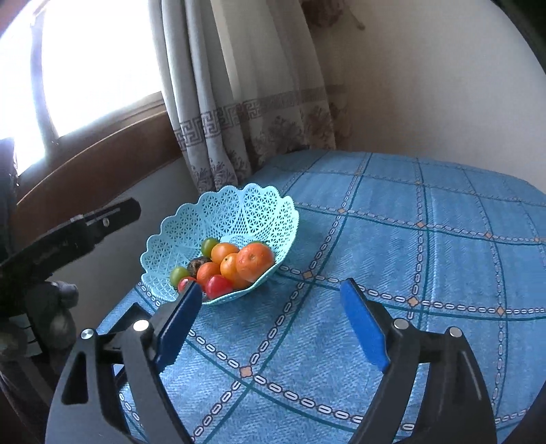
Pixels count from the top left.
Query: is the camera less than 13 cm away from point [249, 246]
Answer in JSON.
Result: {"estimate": false}
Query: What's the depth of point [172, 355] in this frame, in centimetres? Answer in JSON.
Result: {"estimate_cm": 6.6}
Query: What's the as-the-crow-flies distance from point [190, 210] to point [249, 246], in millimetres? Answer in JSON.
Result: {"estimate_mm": 176}
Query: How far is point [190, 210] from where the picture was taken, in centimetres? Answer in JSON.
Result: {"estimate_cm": 33.0}
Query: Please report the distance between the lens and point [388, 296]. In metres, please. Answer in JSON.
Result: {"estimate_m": 0.187}
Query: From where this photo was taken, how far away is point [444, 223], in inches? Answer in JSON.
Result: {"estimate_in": 9.2}
